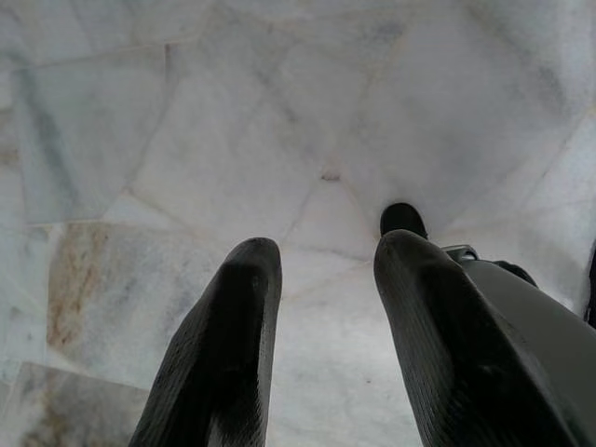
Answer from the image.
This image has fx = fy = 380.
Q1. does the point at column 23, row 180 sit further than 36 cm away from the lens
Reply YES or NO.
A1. YES.

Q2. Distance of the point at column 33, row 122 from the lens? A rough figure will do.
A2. Approximately 83 cm.

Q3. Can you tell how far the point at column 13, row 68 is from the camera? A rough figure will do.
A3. Close to 85 cm.

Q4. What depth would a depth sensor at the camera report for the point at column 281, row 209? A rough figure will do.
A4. I'd estimate 70 cm.

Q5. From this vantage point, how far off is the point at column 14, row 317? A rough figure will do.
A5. 84 cm.

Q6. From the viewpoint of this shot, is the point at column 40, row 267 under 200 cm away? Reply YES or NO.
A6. YES.

